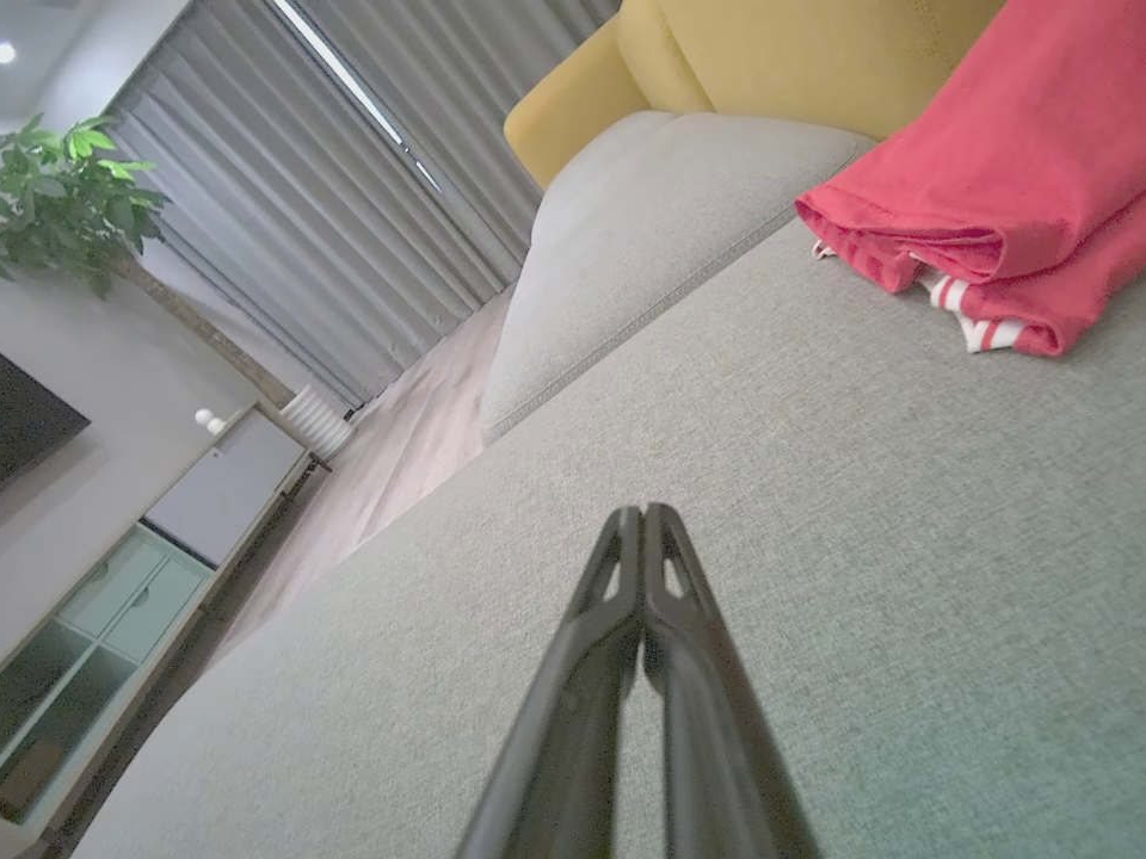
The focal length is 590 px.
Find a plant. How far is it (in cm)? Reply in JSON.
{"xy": [62, 196], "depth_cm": 237.0}
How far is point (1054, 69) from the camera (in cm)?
20.7
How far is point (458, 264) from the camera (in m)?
3.519
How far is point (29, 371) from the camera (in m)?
2.275
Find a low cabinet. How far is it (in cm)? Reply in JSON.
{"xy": [111, 598], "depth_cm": 182.0}
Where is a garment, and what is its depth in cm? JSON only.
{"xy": [1055, 168], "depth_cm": 19.9}
